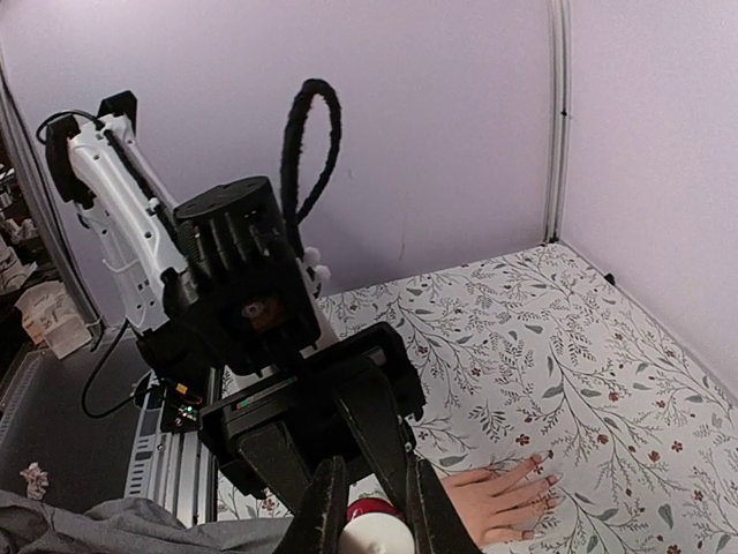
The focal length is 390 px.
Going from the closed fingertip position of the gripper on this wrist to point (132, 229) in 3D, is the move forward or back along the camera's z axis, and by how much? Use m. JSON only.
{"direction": "forward", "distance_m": 0.187}

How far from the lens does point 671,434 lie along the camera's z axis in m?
0.374

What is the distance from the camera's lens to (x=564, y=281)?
676mm

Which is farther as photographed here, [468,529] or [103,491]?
[103,491]

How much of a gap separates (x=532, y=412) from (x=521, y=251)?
48.2cm

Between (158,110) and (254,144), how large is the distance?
0.179m

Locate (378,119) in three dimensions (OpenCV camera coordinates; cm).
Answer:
(1.4, -26.9, 64.5)

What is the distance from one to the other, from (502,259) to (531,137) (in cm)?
25.6

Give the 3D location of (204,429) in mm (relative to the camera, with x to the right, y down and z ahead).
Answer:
(-73, 68, 153)

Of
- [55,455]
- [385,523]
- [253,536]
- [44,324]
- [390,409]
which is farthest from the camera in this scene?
[44,324]

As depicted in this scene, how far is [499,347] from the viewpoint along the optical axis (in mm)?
563

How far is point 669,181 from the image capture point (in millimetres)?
480

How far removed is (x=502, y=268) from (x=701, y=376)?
16.64 inches

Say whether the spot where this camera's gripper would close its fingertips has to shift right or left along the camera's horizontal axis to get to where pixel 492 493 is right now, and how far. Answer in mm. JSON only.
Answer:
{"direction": "right", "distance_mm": 127}

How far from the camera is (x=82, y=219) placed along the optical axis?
0.370 metres

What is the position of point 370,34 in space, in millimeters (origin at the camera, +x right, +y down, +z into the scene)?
(0, -395, 564)

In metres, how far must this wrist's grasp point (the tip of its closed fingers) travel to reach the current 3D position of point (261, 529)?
0.329

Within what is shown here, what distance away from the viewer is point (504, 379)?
1.674 feet

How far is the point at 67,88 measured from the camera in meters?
0.475

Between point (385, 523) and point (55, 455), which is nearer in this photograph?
point (385, 523)

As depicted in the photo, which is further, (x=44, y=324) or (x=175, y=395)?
(x=44, y=324)

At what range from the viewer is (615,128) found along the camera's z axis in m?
0.567

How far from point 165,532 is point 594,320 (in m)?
0.666

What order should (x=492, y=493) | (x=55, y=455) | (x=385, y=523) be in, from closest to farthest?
(x=385, y=523), (x=492, y=493), (x=55, y=455)

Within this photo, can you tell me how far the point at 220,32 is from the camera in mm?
509

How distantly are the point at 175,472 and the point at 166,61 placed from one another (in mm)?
611

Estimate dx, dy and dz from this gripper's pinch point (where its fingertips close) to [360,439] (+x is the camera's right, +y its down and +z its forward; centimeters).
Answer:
(-0.5, 0.7, 4.1)
